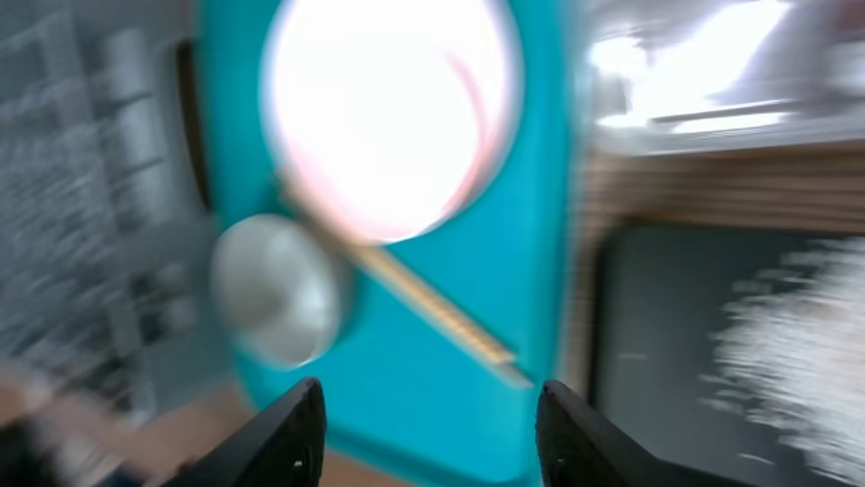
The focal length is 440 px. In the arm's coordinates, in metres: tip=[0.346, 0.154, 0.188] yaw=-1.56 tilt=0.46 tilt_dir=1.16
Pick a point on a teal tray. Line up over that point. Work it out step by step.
Teal tray: at (427, 418)
Spot straight below the gripper: (563, 229)
Offset right in the picture ≈ -0.092 m
Offset up in the picture ≈ -0.161 m
Picture right, in the arm's axes = (cos(yaw), sin(yaw)) = (cos(-1.56), sin(-1.56)) = (0.011, -1.000)
Picture up, in the arm's axes = (-sin(yaw), cos(yaw)) = (1.000, 0.011)
Move = offset right × picture right + offset up × picture up = -0.092 × (0.011, -1.000) + (-0.161) × (1.000, 0.011) = (-0.162, 0.090) m
Target = tip + move = (0.346, 0.154) + (-0.162, 0.090) = (0.184, 0.244) m
Length of the move = √((-0.162)² + 0.090²) = 0.185 m
Lined up to begin with (within 0.02 m)? 0.185 ≥ 0.02, so no
